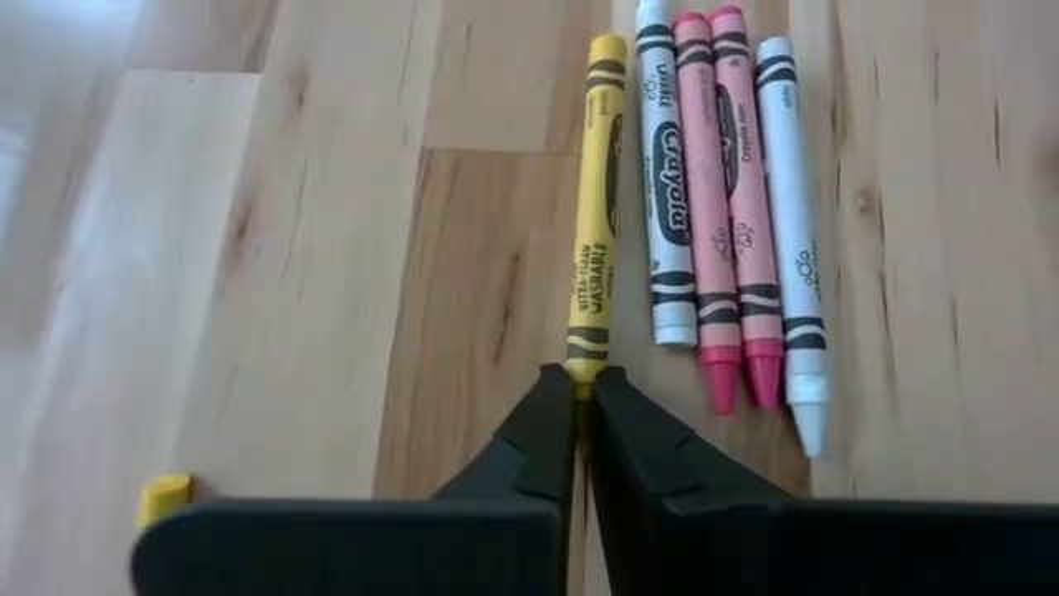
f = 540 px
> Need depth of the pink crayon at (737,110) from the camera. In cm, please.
About 12.2 centimetres.
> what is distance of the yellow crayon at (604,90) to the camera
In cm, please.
About 11.8 centimetres.
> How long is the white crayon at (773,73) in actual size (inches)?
About 3.7 inches.
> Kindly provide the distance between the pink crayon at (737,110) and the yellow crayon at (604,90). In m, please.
About 0.031 metres.
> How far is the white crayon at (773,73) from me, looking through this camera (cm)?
About 12.1 centimetres.
